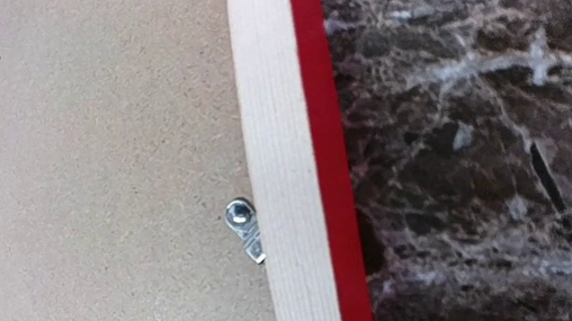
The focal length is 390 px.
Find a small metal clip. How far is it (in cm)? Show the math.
Pixel: (241, 217)
Edge pixels: (236, 200), (250, 256)
Size in pixels = √((250 - 236)² + (256 - 200)²) = 58 px
Actual size ≈ 1.5 cm
Depth = focal length · actual size / size in pixels = 390 · 1.5 / 58 = 10.1 cm
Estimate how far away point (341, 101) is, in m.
0.09
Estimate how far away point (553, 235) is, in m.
0.08
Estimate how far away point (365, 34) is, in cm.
8.7
